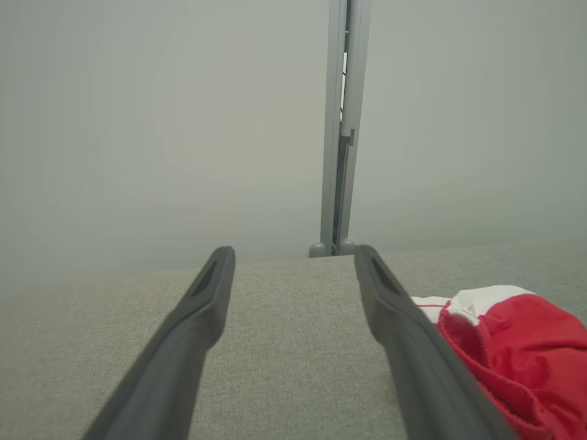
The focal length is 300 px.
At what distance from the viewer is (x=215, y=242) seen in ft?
2.312

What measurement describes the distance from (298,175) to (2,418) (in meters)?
0.562

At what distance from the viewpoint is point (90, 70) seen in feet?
1.789

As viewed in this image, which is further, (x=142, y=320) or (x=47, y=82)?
(x=47, y=82)

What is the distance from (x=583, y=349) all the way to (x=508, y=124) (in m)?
0.601

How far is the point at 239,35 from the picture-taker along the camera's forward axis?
21.45 inches

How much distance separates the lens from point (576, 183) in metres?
0.720

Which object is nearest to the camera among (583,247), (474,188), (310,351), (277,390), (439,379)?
(439,379)

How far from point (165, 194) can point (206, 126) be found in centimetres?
17.2

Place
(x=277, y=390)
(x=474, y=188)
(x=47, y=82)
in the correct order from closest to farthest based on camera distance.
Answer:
(x=277, y=390) < (x=47, y=82) < (x=474, y=188)

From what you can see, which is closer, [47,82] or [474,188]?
[47,82]

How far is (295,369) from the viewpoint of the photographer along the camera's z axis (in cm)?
24.5

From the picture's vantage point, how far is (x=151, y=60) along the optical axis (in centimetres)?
54.8

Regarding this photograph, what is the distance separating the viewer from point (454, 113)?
636 millimetres

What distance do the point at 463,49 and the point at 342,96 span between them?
255mm

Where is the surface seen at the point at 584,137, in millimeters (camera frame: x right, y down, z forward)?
(680, -195, 671)

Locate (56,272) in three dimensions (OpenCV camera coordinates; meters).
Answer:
(-0.563, 0.124, 0.702)

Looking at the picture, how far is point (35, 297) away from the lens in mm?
373

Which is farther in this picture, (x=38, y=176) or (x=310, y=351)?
(x=38, y=176)

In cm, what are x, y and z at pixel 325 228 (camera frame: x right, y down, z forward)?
(7.6, 2.1, 72.3)

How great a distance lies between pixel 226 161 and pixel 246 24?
248mm

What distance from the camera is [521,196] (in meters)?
0.726

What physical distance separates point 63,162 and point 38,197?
103mm
